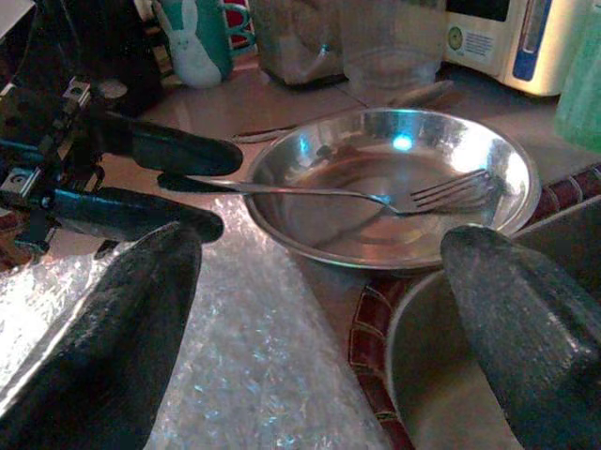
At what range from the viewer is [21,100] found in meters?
0.17

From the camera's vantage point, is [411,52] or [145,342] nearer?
[145,342]

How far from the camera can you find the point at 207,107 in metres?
0.42

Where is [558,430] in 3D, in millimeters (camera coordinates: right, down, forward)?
(42, 34, 61)

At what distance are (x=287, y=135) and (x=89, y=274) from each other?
154 mm

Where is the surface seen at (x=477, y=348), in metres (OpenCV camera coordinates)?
(0.039, 0.028, 0.083)

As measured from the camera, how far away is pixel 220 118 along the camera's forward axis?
39.8 cm

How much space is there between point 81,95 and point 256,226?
4.42 inches

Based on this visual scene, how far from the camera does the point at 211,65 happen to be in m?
0.45

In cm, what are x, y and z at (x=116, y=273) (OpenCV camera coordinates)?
(-3.4, 1.0, 7.0)

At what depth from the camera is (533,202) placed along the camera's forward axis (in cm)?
18.2

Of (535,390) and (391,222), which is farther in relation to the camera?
(391,222)

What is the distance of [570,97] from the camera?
0.26 metres

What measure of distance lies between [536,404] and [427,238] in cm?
16.0

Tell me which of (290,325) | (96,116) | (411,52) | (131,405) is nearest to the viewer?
(131,405)

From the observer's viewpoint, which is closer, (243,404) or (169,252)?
(169,252)

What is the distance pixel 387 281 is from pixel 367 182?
0.281 ft

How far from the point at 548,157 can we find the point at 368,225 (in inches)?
5.52

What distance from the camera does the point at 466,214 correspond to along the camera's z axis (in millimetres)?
224

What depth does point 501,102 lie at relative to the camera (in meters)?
0.32

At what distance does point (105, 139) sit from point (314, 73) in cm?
25.7

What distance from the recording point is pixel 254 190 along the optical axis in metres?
0.23

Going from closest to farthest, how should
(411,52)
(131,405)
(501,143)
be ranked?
(131,405) → (501,143) → (411,52)
